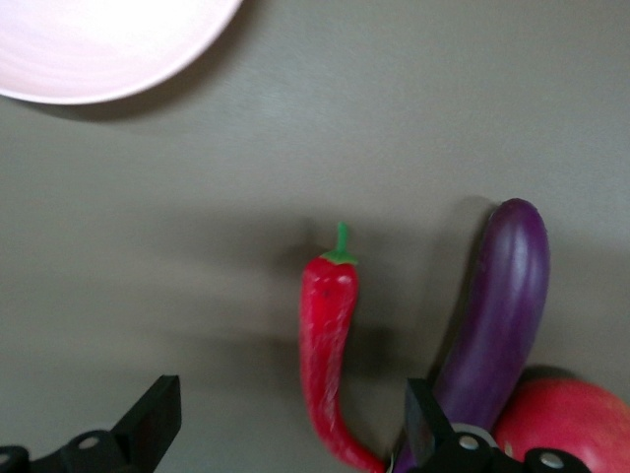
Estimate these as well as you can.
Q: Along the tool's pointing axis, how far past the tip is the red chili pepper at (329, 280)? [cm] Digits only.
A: 4.1
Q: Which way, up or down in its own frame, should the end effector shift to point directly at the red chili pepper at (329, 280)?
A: up
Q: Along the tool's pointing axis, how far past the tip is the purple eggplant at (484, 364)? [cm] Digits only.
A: 4.1
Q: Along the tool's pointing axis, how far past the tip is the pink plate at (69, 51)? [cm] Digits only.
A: 3.6
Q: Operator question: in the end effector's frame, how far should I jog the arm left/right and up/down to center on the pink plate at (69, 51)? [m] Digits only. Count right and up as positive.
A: -0.113, 0.153
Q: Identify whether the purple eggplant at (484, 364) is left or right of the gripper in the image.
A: right
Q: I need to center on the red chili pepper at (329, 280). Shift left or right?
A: right
